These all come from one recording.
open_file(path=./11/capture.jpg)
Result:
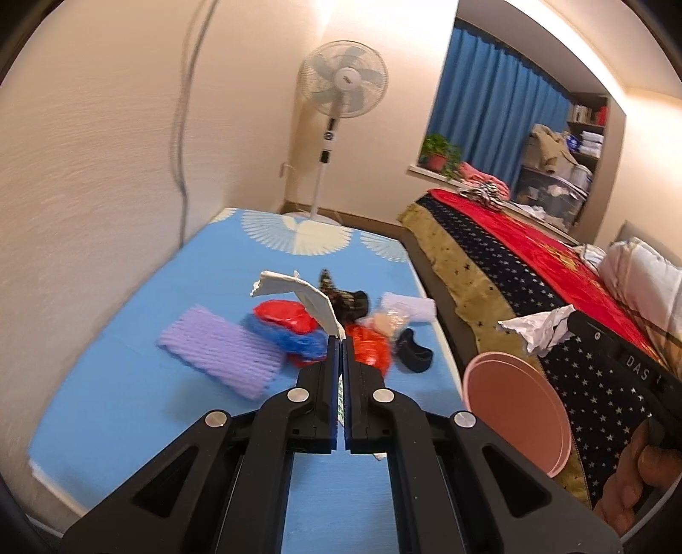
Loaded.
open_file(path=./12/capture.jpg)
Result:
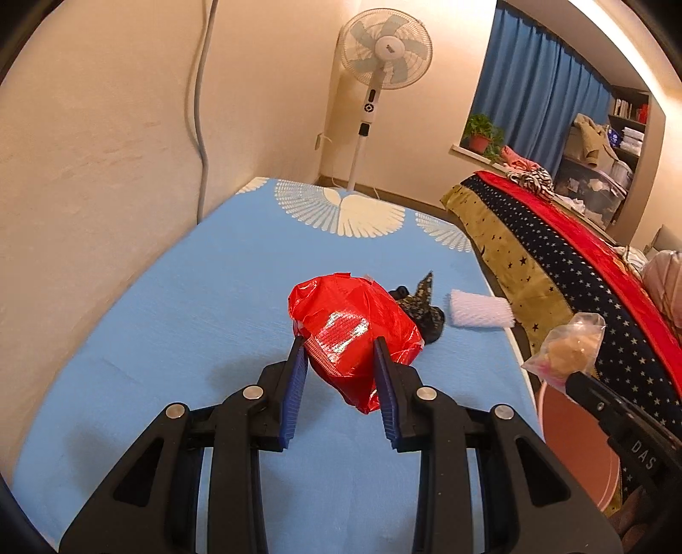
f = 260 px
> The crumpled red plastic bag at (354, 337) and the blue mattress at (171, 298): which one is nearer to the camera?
the crumpled red plastic bag
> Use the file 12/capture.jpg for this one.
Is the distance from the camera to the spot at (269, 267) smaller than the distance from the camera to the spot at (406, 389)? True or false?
false
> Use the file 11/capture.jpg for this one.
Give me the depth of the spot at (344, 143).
145.6 cm
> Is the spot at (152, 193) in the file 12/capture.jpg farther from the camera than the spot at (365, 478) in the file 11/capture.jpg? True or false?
true
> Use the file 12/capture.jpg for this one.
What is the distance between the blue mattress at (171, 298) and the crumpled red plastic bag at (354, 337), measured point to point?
21.3 cm
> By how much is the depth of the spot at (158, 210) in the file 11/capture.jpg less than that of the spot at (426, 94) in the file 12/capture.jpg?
83.8 cm
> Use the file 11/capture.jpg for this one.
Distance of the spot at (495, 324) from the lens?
54.1 cm
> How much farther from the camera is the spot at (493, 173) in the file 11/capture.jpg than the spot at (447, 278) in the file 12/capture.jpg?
172.3 cm
